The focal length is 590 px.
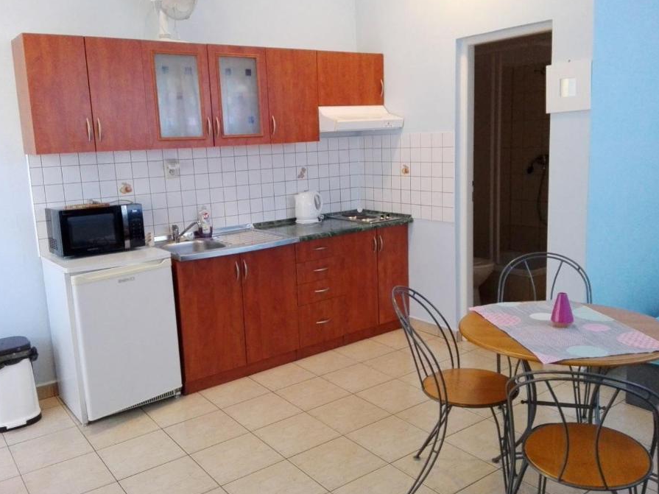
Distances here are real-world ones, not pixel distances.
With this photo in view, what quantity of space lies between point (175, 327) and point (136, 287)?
35cm

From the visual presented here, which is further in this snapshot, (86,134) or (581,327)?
(86,134)

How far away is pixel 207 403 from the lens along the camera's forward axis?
3429 millimetres

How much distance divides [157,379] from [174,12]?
2158 mm

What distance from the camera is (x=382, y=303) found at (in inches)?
173

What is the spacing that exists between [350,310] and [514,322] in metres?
1.97

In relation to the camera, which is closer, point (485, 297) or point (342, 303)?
point (342, 303)

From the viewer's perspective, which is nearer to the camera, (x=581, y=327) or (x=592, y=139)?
(x=581, y=327)

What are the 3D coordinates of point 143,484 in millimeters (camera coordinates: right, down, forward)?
(-834, 1065, 2642)

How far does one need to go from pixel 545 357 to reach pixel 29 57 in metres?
2.82

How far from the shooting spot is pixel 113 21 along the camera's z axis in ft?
11.5

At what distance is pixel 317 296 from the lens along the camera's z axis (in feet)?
13.2

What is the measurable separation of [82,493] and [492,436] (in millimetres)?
1921

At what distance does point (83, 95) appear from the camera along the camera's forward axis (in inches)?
125

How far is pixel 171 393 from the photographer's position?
347 centimetres

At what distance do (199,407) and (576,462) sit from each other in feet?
7.04

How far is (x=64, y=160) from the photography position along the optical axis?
3442 millimetres

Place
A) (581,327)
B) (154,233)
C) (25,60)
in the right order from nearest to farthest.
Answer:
(581,327)
(25,60)
(154,233)

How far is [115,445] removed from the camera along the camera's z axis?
2.99 meters

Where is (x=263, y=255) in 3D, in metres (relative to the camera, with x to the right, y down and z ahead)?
(-0.42, 0.05, 3.70)

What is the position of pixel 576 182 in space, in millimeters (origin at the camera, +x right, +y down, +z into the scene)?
(1410, -366, 3386)

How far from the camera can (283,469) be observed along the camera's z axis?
273 centimetres

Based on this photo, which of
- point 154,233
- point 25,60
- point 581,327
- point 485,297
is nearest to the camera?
point 581,327
